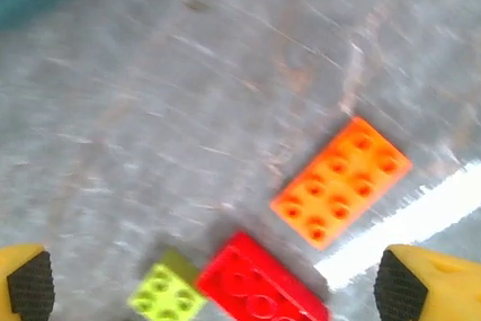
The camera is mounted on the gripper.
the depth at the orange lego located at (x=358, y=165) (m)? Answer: Around 0.210 metres.
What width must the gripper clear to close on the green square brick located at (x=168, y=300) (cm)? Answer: Close to 3.2 centimetres.
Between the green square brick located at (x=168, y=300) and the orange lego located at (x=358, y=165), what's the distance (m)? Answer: roughly 0.123 metres
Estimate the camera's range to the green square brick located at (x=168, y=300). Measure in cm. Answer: I'd say 23.5 centimetres.
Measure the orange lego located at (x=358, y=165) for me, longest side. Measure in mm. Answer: Somewhere around 63 millimetres.
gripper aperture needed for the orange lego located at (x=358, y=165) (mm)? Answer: I'd estimate 33 millimetres.
